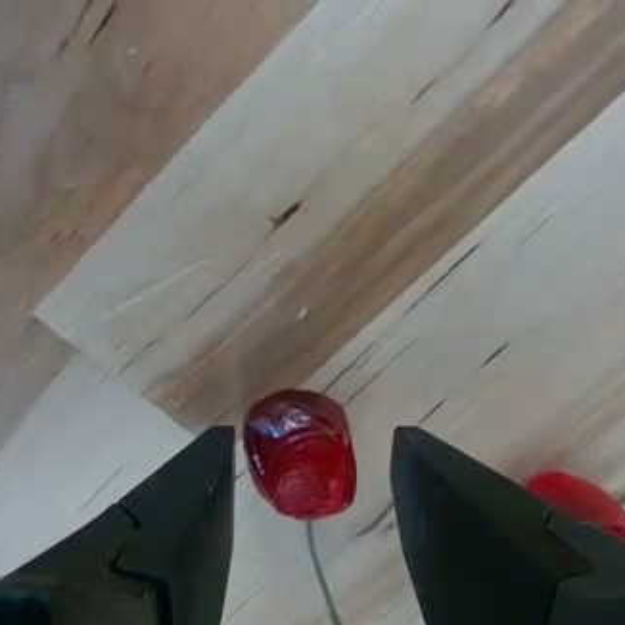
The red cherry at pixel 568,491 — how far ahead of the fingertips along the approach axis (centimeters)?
1.2 cm.
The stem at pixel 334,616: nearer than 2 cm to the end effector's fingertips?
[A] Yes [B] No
[B] No
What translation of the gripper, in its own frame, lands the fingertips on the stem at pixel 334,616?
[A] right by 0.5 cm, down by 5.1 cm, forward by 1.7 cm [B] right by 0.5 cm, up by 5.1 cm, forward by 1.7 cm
[A] right by 0.5 cm, down by 5.1 cm, forward by 1.7 cm
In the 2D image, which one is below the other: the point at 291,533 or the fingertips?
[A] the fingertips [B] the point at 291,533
[B] the point at 291,533
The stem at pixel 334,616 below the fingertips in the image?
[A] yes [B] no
[A] yes
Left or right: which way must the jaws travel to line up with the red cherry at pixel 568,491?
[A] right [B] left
[A] right
